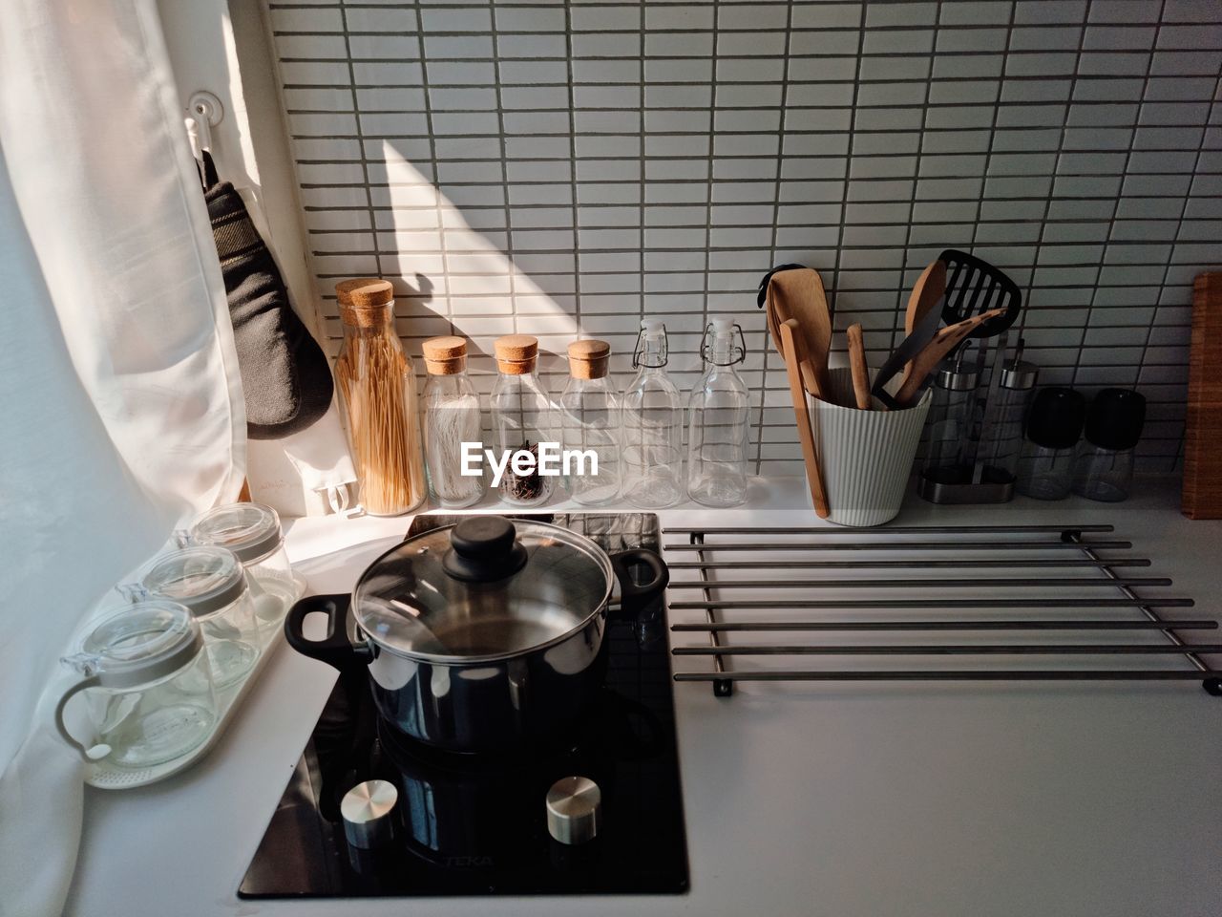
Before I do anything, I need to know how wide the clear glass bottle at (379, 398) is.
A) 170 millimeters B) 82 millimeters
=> B
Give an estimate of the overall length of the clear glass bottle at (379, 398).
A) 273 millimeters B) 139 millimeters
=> A
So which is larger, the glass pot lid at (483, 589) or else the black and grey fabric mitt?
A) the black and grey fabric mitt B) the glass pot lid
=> A
